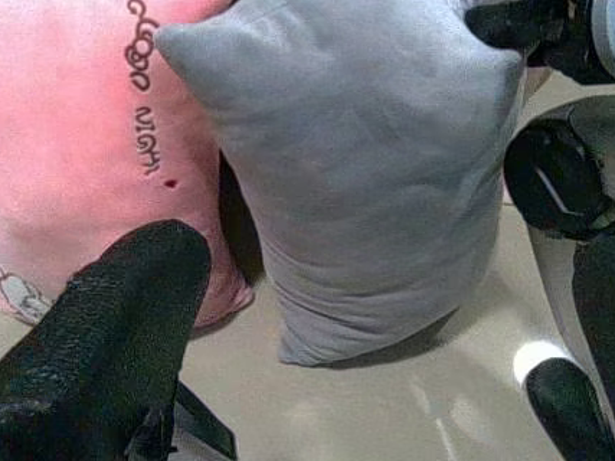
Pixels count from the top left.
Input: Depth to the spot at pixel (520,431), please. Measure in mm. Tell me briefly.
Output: Estimated at 627 mm.
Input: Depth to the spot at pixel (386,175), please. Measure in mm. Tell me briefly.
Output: Estimated at 403 mm.
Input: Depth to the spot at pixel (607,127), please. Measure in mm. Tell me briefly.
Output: Estimated at 373 mm.
